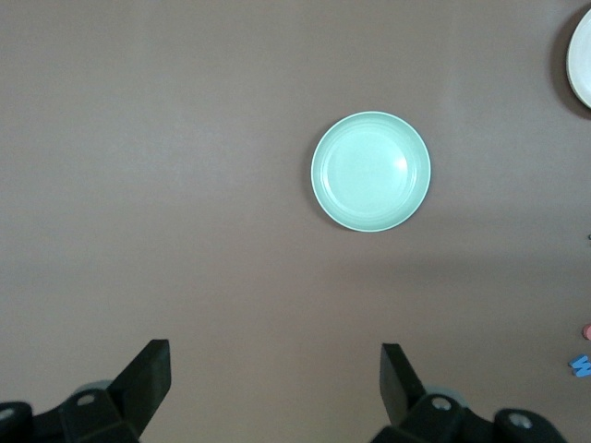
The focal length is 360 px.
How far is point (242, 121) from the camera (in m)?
0.613
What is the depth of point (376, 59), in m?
0.600
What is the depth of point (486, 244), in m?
0.638
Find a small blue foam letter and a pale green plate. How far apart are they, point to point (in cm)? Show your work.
Small blue foam letter: at (577, 366), depth ≈ 65.9 cm
Pale green plate: at (370, 161), depth ≈ 61.4 cm
Offset in the image plane ≈ 54.2 cm
Depth offset = 65.9 - 61.4 = 4.5 cm
Straight-line distance = √(offset in the image plane² + depth offset²) = √(54.2² + 4.5²) = 54.4 cm
